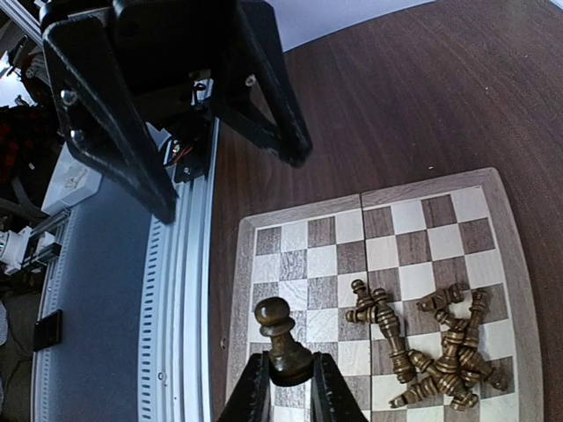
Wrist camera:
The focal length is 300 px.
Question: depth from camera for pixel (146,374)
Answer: 328 millimeters

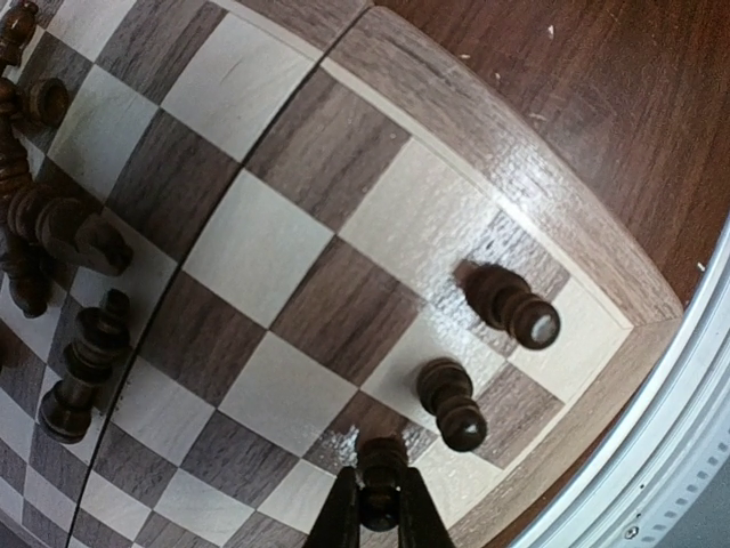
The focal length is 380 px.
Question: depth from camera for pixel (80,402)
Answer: 86 millimeters

